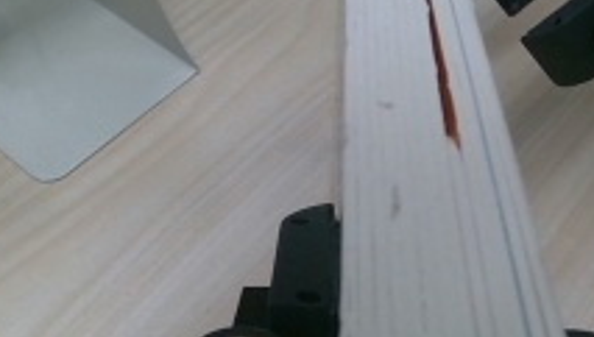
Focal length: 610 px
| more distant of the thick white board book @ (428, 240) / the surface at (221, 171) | The surface at (221, 171) |
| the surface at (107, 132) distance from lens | 0.262 meters |
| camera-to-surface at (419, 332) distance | 0.067 meters |
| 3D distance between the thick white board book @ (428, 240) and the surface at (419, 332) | 0.014 meters |
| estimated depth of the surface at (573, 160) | 0.253 meters |
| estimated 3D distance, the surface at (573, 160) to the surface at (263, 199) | 0.132 meters |
